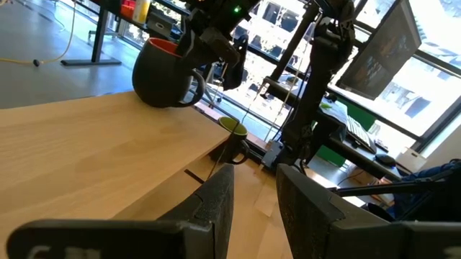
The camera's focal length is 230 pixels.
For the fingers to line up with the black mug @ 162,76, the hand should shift thirteen centimetres to the left.
